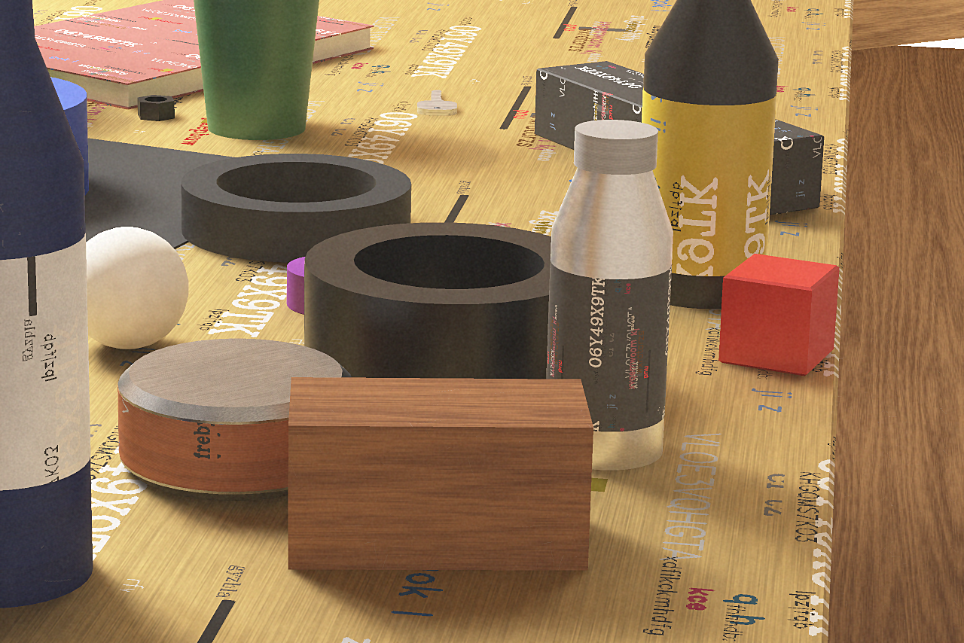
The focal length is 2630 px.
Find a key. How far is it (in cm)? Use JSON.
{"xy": [437, 105], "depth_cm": 150.3}
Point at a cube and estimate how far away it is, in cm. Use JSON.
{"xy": [779, 314], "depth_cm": 106.8}
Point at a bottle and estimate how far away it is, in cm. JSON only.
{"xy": [614, 291], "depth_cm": 94.3}
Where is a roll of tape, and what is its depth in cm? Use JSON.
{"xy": [426, 318], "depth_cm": 99.4}
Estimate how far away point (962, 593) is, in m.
2.820
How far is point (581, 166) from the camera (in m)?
0.943
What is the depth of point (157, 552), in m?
0.880
